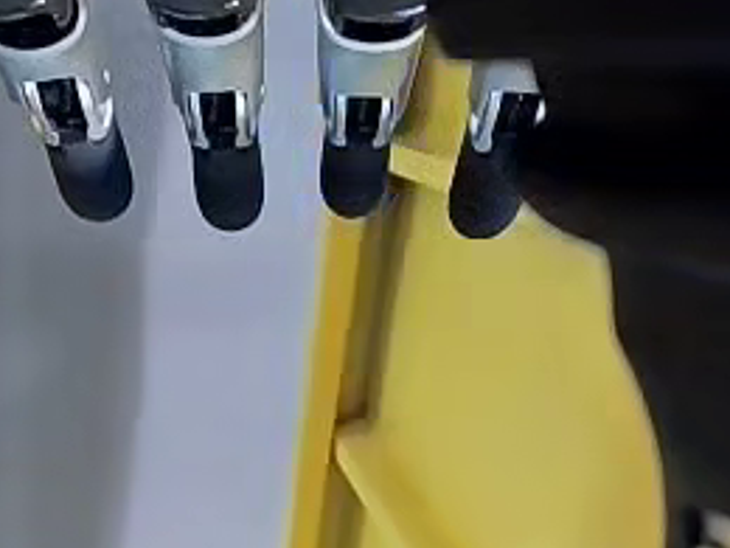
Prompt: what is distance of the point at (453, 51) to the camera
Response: 7.5 centimeters

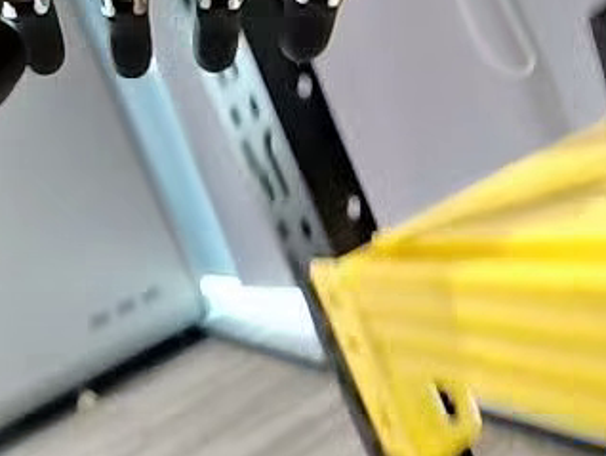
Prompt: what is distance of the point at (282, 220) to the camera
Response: 36.1 centimeters

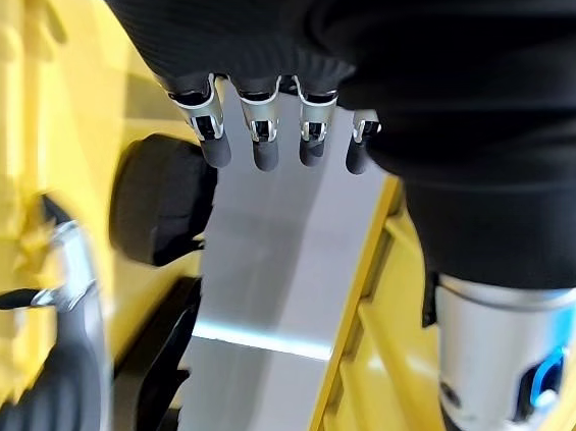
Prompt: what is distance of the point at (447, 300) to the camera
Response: 7.0 centimeters

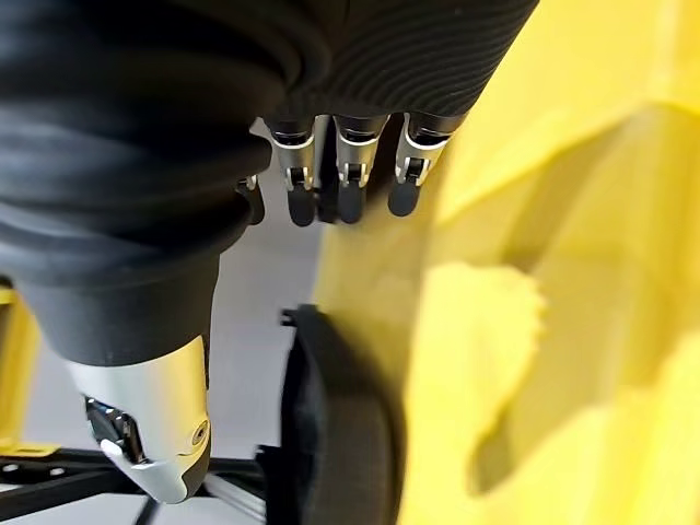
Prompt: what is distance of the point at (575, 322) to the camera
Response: 12.3 centimeters

